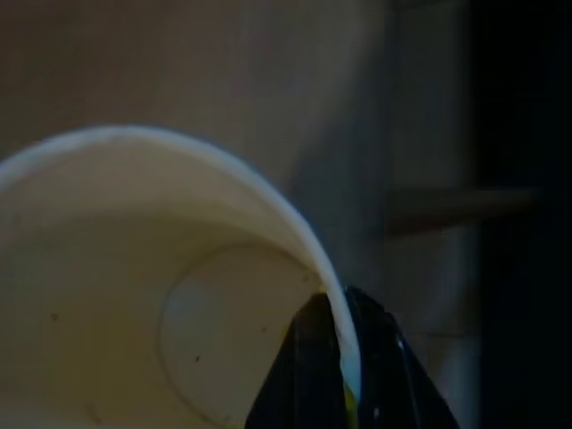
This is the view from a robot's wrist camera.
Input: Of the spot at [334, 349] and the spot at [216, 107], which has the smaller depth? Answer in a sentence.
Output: Depth-wise, of the spot at [334, 349] and the spot at [216, 107], the nearer is the spot at [334, 349].
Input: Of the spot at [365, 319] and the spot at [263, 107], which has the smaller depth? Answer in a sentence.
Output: Depth-wise, of the spot at [365, 319] and the spot at [263, 107], the nearer is the spot at [365, 319].
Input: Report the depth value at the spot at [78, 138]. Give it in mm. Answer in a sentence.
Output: The estimated depth of the spot at [78, 138] from the camera is 80 mm.
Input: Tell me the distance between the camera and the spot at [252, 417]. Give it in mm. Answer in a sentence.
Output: The depth at the spot at [252, 417] is 71 mm.
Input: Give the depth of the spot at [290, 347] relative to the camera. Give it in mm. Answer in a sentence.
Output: The range from the camera to the spot at [290, 347] is 78 mm.
